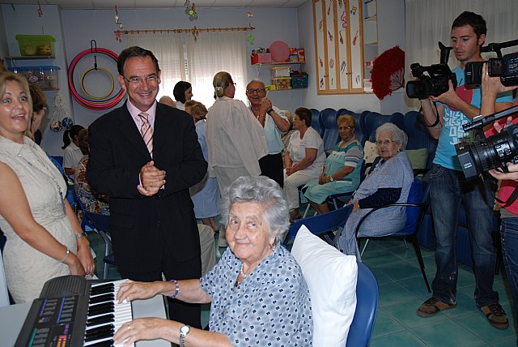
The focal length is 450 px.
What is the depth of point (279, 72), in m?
7.727
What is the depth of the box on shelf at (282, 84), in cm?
772.7
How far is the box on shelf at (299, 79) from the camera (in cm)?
772.7
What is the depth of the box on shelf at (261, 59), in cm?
766.8
